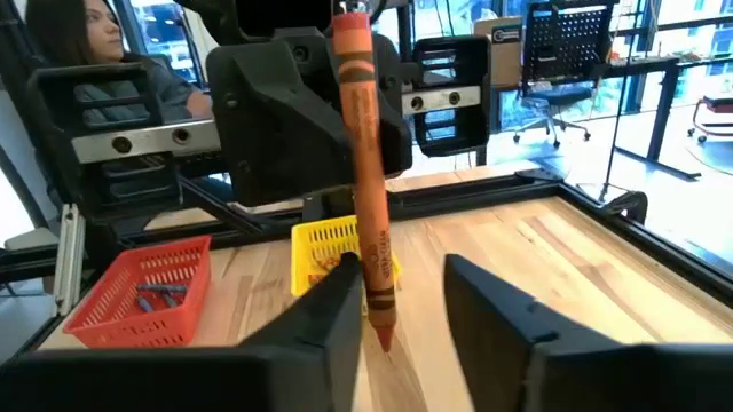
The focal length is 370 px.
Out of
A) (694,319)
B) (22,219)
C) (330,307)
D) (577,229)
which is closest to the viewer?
(330,307)

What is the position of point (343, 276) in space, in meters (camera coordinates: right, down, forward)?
(-0.007, 0.016, 0.087)

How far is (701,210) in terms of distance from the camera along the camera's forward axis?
217.8 centimetres

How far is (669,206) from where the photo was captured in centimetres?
224.7

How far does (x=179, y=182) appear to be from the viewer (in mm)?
160

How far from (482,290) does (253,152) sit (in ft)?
0.32

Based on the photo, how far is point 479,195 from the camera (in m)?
0.63

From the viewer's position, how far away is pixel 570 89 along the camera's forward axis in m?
3.38

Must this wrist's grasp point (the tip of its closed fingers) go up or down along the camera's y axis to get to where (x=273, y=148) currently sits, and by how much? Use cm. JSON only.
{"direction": "up", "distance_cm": 4.0}

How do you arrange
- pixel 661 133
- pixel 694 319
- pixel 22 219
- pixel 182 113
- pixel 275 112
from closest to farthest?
pixel 275 112
pixel 694 319
pixel 22 219
pixel 182 113
pixel 661 133

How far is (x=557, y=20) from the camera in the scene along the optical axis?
76.23 inches

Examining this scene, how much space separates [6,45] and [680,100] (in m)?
4.46

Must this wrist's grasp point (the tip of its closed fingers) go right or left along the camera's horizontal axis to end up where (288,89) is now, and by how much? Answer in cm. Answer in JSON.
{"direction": "left", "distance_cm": 3.9}

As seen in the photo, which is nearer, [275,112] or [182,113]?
[275,112]

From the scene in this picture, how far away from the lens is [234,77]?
0.13 m

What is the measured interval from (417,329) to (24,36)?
1.851 feet

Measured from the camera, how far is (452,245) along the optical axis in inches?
20.58

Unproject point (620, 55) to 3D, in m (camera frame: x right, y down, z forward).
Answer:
(1.541, -0.946, 2.308)

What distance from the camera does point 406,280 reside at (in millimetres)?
460

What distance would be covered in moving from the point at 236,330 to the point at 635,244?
50.1cm

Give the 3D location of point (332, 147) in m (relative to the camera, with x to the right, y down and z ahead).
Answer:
(-0.011, -0.016, 0.098)

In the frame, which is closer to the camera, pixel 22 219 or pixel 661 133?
pixel 22 219

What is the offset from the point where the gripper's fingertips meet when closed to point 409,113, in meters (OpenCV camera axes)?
(0.006, -0.063, 0.069)

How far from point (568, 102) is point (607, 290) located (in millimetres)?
3517

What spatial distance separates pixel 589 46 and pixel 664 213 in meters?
1.08

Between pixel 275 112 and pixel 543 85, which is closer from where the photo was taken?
pixel 275 112

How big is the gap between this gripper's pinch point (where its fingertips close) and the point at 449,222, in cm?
48.5
